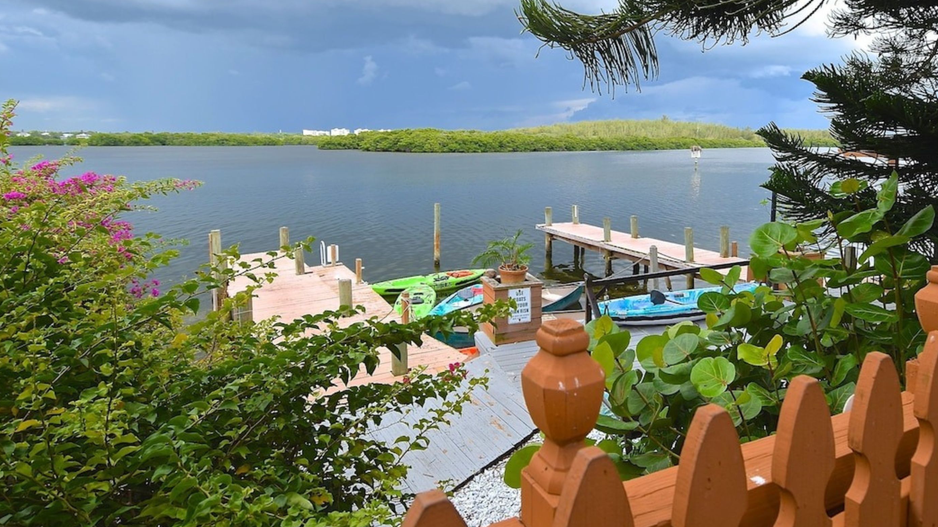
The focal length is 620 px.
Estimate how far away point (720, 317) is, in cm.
281.3
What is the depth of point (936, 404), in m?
2.547
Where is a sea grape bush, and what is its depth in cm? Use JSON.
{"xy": [769, 330], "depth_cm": 285.6}
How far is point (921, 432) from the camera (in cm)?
255.2
